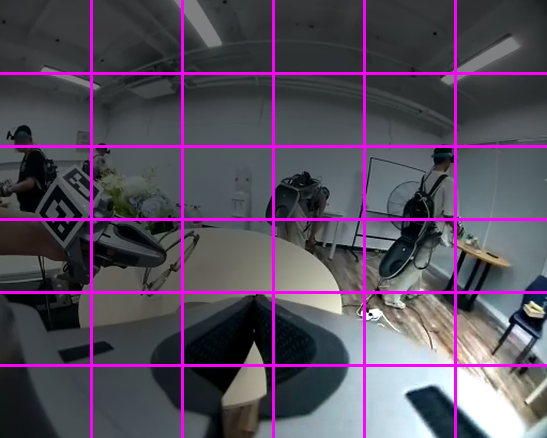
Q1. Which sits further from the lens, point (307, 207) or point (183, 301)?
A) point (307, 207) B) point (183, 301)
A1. A)

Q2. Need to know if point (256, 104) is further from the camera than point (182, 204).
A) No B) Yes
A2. A)

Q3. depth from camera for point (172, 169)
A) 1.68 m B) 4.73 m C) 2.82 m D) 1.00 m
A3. C)

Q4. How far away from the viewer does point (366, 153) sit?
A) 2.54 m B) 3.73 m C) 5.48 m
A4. A)

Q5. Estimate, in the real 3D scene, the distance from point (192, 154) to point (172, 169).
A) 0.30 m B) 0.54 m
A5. B)

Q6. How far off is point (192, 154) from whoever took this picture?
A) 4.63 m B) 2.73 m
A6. B)

